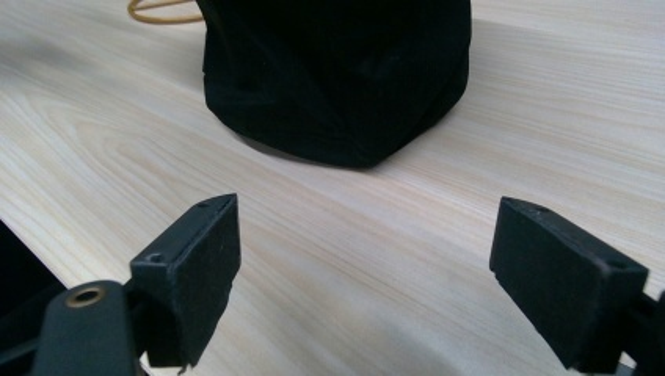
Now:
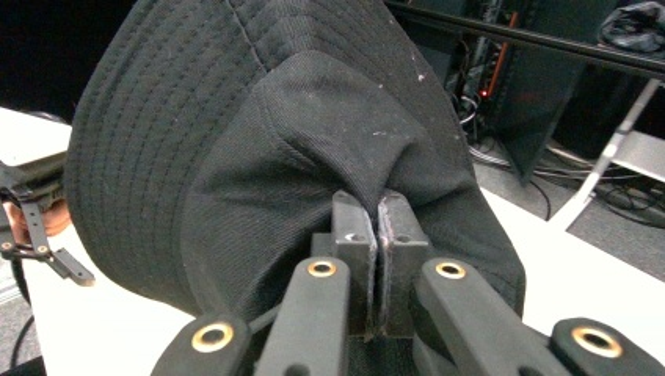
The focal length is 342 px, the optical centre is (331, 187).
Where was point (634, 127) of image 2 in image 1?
out of view
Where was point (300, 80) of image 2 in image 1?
out of view
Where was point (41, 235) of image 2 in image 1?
out of view
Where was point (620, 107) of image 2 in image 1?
out of view
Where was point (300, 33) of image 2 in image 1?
out of view
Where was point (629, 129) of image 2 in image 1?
out of view
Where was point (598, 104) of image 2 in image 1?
out of view
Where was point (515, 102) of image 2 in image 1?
out of view
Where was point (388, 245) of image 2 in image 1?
moved
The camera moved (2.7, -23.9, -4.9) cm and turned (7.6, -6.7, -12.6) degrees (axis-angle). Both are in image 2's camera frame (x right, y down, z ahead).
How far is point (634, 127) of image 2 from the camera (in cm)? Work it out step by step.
Match in image 1: out of view, so can't triangulate
Depth ≈ 135.4 cm
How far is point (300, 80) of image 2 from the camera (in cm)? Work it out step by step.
Match in image 1: out of view, so can't triangulate
Depth ≈ 10.0 cm
